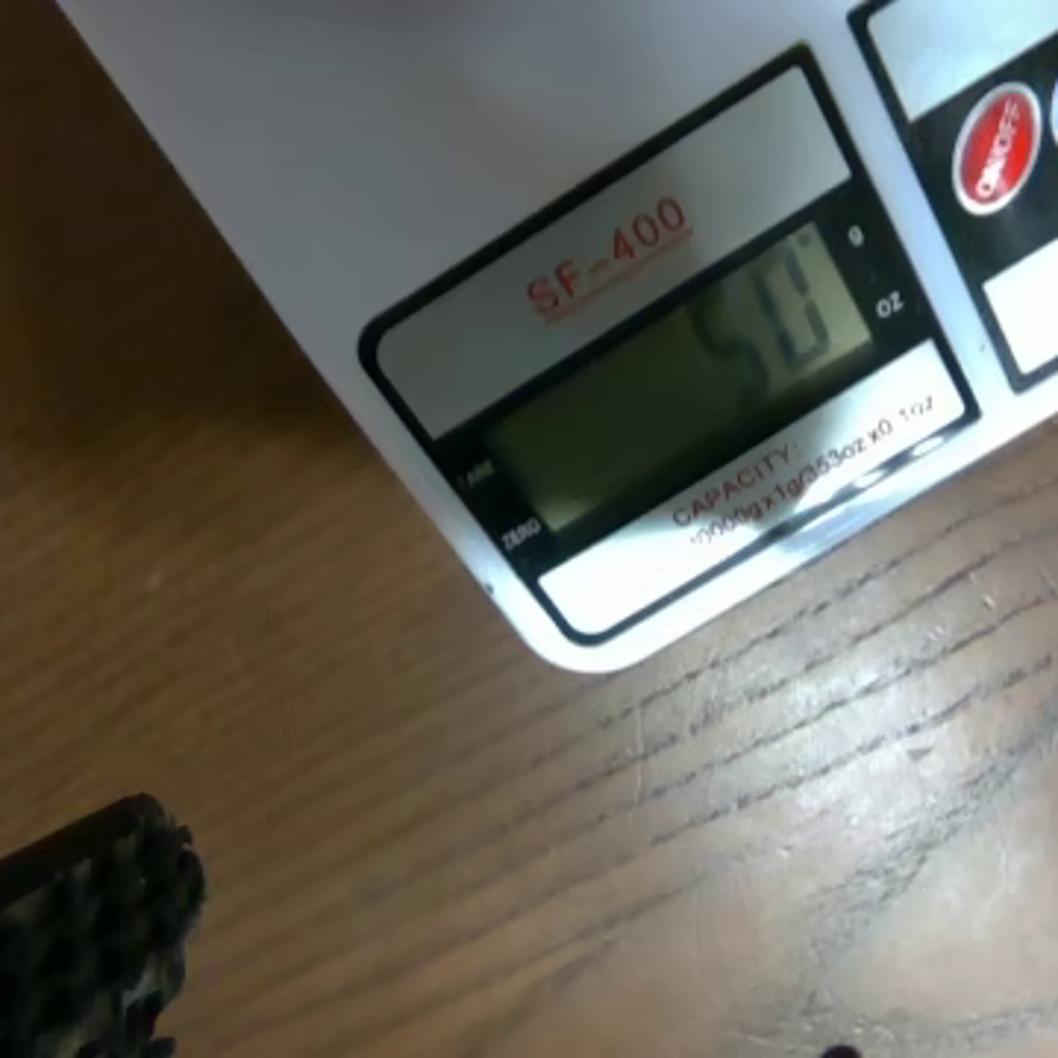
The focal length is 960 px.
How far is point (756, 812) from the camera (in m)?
0.170
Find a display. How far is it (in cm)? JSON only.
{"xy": [712, 377], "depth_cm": 13.0}
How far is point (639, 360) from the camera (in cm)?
12.8
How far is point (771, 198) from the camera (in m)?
0.123
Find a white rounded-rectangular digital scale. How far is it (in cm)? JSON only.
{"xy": [697, 254], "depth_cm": 12.4}
